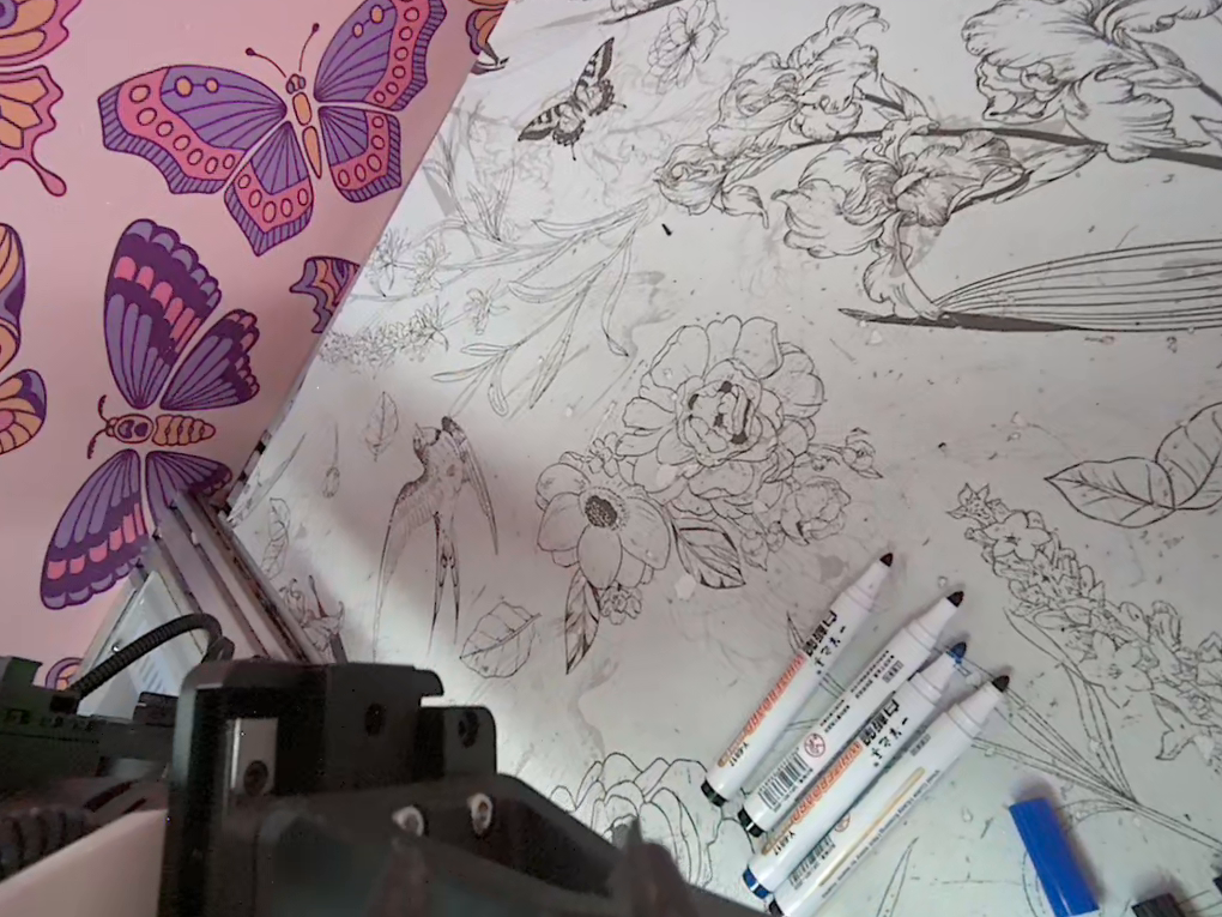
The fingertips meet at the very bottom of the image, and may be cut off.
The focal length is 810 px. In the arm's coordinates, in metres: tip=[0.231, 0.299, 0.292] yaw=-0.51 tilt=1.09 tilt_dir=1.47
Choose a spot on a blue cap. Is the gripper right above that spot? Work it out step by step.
Blue cap: pixel (1051, 861)
Where the gripper would land: (987, 883)
Error right in the picture ≈ 0.023 m
Error up in the picture ≈ 0.006 m
Picture right, in the arm's axes = (cos(yaw), sin(yaw)) = (cos(-0.51), sin(-0.51)) = (0.873, -0.488)
Picture up, in the arm's axes = (-sin(yaw), cos(yaw)) = (0.488, 0.873)
Move = error right * picture right + error up * picture up = 0.023 * (0.873, -0.488) + 0.006 * (0.488, 0.873) = (0.023, -0.006) m
New position = tip + move = (0.231, 0.299) + (0.023, -0.006) = (0.254, 0.293) m
Length of the move = sqrt(0.023^2 + (-0.006)^2) = 0.024 m
Lined up (within 0.02 m)? 0.024 >= 0.02, so no
